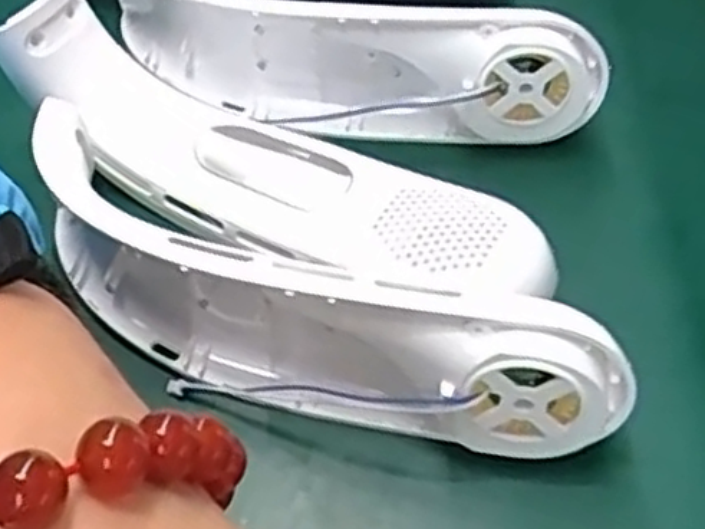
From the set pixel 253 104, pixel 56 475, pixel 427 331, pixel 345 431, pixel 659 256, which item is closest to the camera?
pixel 56 475

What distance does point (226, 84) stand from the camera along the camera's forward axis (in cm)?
36.6

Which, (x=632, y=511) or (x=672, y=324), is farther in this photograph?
(x=672, y=324)

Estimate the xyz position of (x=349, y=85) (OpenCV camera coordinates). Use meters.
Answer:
(-0.001, -0.067, 0.355)

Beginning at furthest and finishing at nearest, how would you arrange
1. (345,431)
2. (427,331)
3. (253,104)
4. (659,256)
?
1. (253,104)
2. (659,256)
3. (345,431)
4. (427,331)

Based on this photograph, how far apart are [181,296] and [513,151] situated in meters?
0.14

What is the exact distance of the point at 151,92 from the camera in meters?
0.35

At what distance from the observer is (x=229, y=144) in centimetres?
34.1

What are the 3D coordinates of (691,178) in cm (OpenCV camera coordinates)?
(11.7, -3.0, 34.0)

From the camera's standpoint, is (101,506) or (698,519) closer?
(101,506)

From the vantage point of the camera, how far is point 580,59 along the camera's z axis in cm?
32.6

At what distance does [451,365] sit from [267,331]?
65 mm

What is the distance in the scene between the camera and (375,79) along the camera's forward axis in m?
0.35

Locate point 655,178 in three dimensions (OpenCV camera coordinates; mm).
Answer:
(107, -31, 346)

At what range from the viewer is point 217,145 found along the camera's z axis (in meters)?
0.34

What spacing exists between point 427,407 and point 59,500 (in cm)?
11.4

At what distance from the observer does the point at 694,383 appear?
0.979 ft

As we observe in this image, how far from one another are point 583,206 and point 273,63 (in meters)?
0.12

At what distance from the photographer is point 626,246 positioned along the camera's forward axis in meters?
0.33

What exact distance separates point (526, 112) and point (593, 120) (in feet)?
0.11

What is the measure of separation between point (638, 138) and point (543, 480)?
14.1 centimetres

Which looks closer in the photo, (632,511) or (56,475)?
(56,475)

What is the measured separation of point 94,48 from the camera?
34.0 centimetres
